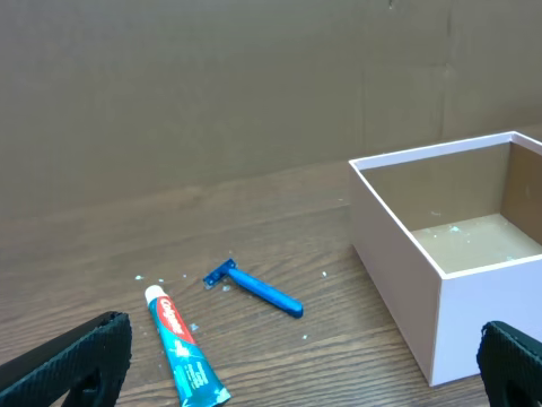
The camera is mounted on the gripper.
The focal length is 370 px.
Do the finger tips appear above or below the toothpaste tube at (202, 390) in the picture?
Above.

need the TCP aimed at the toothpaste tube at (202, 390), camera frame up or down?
down

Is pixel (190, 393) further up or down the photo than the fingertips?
Down.

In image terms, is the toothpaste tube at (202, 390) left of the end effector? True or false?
True.

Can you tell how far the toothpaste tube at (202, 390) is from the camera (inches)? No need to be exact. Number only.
10

